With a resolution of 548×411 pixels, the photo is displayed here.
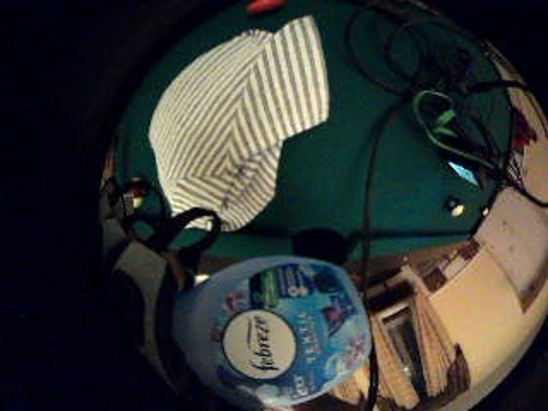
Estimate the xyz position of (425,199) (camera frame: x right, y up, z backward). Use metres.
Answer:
(0.251, 0.019, -0.277)

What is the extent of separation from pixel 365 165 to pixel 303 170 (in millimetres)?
99

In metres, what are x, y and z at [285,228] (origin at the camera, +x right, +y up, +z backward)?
(-0.069, -0.041, -0.261)

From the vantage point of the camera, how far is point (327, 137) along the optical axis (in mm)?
188

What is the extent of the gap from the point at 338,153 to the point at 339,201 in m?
0.083

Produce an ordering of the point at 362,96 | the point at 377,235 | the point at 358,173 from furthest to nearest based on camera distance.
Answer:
the point at 377,235 → the point at 358,173 → the point at 362,96

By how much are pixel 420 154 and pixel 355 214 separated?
181mm

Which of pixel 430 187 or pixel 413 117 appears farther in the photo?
pixel 430 187

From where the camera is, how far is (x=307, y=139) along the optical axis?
0.616 feet

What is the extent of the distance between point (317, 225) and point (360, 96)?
23.1 cm

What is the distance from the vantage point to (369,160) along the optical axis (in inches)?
8.31

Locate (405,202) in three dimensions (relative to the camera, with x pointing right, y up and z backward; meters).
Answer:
(0.187, 0.010, -0.278)

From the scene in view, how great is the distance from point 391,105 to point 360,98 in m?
0.053

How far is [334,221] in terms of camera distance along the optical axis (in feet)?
0.865

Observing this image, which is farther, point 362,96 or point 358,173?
point 358,173

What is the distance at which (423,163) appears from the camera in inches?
9.03

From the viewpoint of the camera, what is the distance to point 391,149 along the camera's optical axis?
0.210 m

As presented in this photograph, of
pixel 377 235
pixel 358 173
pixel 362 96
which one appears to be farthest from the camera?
pixel 377 235

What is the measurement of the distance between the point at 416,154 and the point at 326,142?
181mm

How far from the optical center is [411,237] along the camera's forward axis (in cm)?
33.0

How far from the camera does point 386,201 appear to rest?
26.9 centimetres

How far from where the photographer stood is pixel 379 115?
173mm

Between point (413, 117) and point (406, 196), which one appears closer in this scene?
point (413, 117)
